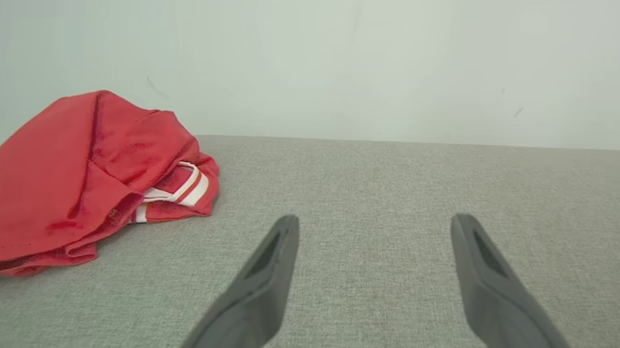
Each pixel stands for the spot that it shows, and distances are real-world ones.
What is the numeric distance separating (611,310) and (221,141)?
1.395ft

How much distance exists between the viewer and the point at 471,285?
7.9 centimetres

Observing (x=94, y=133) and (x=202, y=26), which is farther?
(x=202, y=26)

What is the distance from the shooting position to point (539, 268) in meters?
0.234

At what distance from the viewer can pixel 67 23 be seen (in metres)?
0.631

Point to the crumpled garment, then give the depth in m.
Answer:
[48, 183], 0.309 m

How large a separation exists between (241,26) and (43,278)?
44.3 cm

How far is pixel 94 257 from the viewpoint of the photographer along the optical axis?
282 millimetres

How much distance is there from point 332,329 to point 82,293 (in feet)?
0.535

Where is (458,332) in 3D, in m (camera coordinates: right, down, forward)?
(0.085, 0.091, 0.198)

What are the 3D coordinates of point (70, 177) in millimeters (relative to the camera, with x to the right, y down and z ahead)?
(-181, 4, 315)

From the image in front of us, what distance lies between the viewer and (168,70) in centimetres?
64.0

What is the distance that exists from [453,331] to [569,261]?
0.371 feet

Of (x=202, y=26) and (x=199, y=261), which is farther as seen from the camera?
(x=202, y=26)

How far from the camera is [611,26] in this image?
1.687ft

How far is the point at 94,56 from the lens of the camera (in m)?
0.646

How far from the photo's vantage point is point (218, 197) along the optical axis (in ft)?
1.126
